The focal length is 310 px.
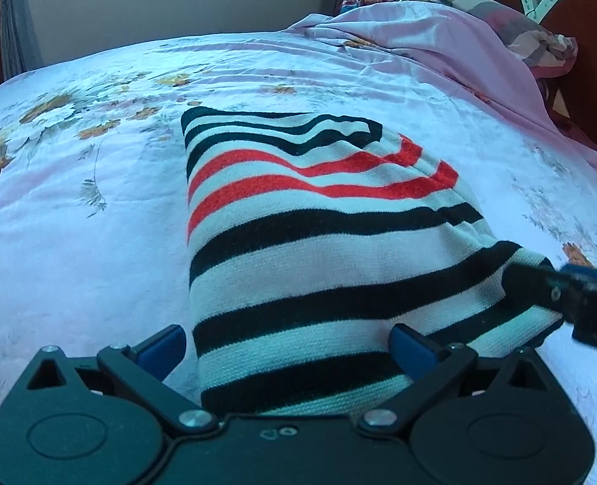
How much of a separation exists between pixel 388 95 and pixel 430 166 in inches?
11.76

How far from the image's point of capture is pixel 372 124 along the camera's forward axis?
0.928 ft

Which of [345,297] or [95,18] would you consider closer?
[345,297]

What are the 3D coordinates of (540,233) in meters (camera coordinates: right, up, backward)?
(0.270, 0.013, -0.273)

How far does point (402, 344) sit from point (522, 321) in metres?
0.092

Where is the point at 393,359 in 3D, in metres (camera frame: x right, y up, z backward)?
(0.043, -0.052, -0.130)

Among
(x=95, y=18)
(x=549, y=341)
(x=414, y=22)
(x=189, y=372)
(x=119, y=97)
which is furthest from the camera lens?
(x=95, y=18)

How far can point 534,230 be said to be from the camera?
273 mm

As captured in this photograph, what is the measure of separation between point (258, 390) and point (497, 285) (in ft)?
0.496

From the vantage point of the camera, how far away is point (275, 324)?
13.6cm

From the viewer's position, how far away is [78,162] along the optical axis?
27.2 cm

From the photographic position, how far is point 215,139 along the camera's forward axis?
0.230 m

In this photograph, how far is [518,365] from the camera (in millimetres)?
75

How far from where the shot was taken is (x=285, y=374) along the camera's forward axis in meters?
0.123

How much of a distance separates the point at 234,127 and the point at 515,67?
0.731 m

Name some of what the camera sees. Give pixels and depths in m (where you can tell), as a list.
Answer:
- striped pillow (507, 14)
- folded knit garment (318, 242): 0.159 m
- dark headboard (592, 36)
- floral pink bedsheet (65, 242): 0.199 m

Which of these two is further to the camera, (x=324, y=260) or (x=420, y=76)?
(x=420, y=76)

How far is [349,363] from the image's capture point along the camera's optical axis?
0.419 ft
